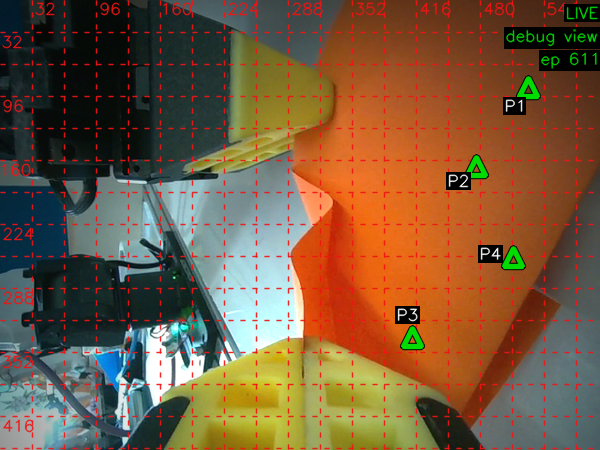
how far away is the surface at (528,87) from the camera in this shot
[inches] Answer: ~3.8 inches
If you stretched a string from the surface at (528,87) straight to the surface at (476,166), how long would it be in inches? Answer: ~0.9 inches
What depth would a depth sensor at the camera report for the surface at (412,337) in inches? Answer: ~4.7 inches
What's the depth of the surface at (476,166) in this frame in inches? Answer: ~4.1 inches
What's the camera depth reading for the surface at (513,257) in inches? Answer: ~3.9 inches
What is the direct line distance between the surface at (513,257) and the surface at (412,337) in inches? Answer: ~1.6 inches
